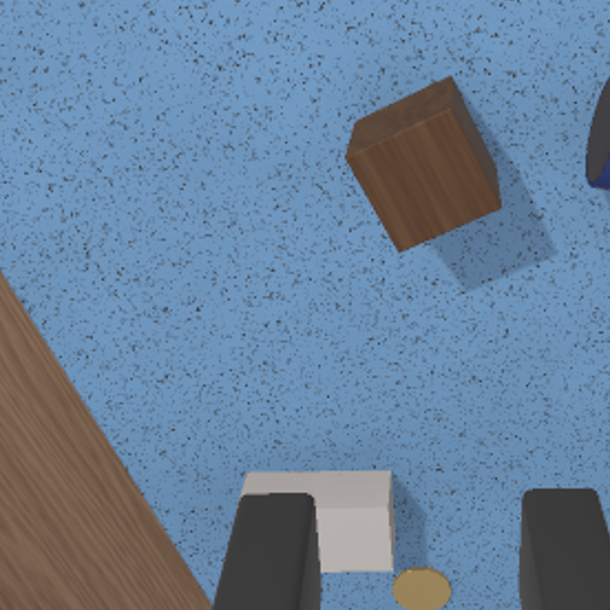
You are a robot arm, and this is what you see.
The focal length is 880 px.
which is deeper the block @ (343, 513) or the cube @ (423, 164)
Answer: the block
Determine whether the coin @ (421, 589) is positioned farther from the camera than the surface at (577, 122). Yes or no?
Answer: yes
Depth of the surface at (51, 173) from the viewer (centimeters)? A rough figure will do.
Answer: roughly 29 cm
